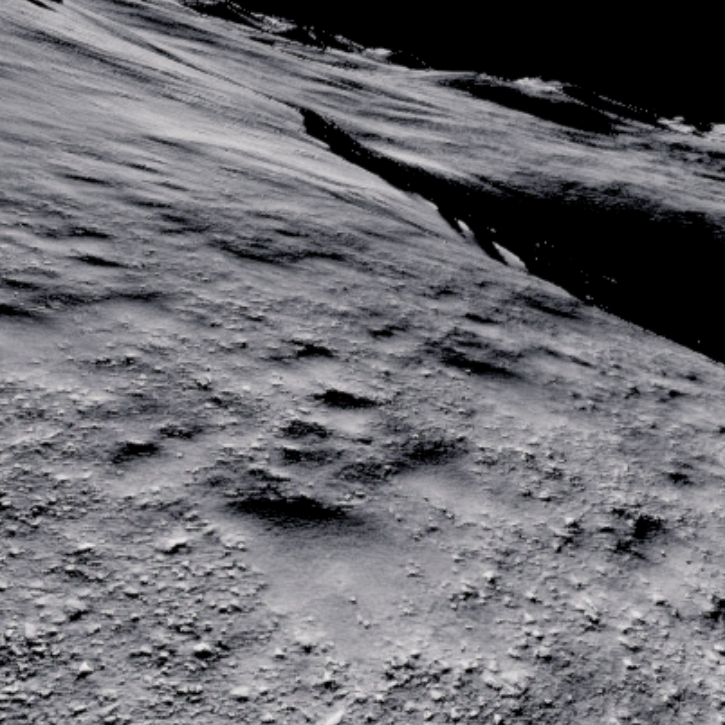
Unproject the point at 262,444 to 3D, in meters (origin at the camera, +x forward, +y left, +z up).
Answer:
(5.25, 0.90, -0.76)

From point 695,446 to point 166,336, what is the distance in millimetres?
6751

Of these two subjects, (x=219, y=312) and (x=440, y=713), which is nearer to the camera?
(x=440, y=713)

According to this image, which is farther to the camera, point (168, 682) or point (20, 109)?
point (20, 109)

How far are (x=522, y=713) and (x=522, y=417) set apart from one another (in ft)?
12.8

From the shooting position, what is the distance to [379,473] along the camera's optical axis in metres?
5.29

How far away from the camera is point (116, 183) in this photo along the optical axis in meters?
11.3

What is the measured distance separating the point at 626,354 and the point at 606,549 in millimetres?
5916

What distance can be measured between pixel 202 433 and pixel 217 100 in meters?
24.8

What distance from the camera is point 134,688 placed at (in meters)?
3.08

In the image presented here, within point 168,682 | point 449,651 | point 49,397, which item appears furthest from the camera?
point 49,397

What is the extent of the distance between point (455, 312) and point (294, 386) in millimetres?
4206

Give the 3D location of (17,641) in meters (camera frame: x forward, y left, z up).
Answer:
(3.16, 1.91, -1.55)

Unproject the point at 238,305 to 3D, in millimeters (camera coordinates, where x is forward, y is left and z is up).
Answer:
(7768, 1634, 738)

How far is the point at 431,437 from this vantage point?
605 cm

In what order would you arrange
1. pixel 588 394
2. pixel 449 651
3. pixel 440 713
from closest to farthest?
pixel 440 713
pixel 449 651
pixel 588 394

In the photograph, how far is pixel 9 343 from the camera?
5687 mm

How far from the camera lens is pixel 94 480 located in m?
4.36

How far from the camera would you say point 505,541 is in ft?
15.9

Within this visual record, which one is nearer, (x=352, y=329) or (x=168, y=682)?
(x=168, y=682)

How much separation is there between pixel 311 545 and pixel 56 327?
3.81 metres

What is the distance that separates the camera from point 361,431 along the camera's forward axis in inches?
229

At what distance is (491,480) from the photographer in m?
5.61
